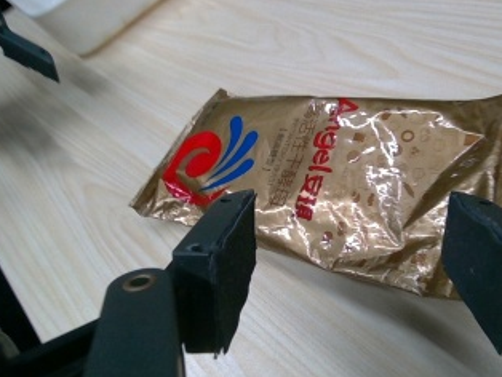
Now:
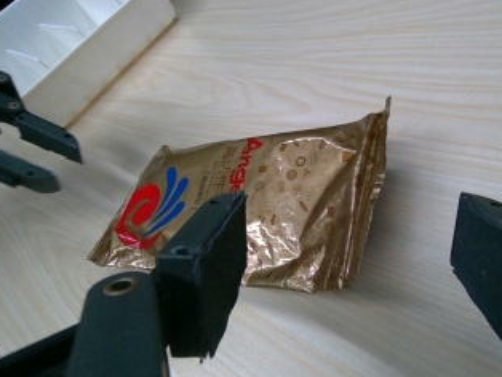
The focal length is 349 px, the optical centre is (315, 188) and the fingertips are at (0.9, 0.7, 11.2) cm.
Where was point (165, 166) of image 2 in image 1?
[227, 114]
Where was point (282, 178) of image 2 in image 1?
[383, 152]
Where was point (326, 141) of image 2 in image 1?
[443, 117]
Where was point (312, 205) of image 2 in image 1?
[420, 191]
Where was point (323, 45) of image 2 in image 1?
[415, 4]
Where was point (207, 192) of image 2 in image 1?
[283, 153]
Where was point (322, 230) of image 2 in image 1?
[435, 223]
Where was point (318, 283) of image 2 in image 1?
[433, 286]
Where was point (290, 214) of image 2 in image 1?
[392, 197]
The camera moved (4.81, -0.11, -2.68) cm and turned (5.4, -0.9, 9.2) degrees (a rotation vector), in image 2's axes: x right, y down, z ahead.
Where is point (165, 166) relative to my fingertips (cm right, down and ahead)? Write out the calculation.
Same point in image 1: (227, 114)
Lens distortion: small
Corrected for the turn = (227, 114) rotated by (-5.4, 0.9, -9.2) degrees = (226, 162)
Disparity in x = 226 − 165 = 61 px
Pixels from centre = 226 − 315 = -89 px
Depth = (focal length × move right − pixels from centre × move ahead) / disparity = (349 × 4.81 − (-89) × (-2.68)) / 61 = (1678.69 − 238.52) / 61 = 1440.17 / 61 = 23.6 cm
Right of the camera = (x − centre x) × depth / focal length = (165 − 315) × 23.6 / 349 = -10.1 cm
Down from the camera = (y − centre y) × depth / focal length = (166 − 188) × 23.6 / 349 = -1.5 cm
Offset = (right, down, depth) − fingertips = (-10.1, -1.5, 23.6) − (0.9, 0.7, 11.2) = (-11.0, -2.2, 12.4) cm
Is that point where the fingertips would close? no
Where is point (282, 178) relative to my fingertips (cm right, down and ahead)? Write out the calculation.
Same point in image 1: (383, 152)
Lens distortion: small
Corrected for the turn = (383, 152) rotated by (-5.4, 0.9, -9.2) degrees = (384, 174)
Disparity in x = 384 − 282 = 102 px
Pixels from centre = 384 − 315 = 69 px
Depth = (focal length × move right − pixels from centre × move ahead) / disparity = (349 × 4.81 − 69 × (-2.68)) / 102 = (1678.69 − (-184.92)) / 102 = 1863.61 / 102 = 18.3 cm
Right of the camera = (x − centre x) × depth / focal length = (282 − 315) × 18.3 / 349 = -1.7 cm
Down from the camera = (y − centre y) × depth / focal length = (178 − 188) × 18.3 / 349 = -0.5 cm
Offset = (right, down, depth) − fingertips = (-1.7, -0.5, 18.3) − (0.9, 0.7, 11.2) = (-2.6, -1.2, 7.1) cm
Is that point where the fingertips would close? no
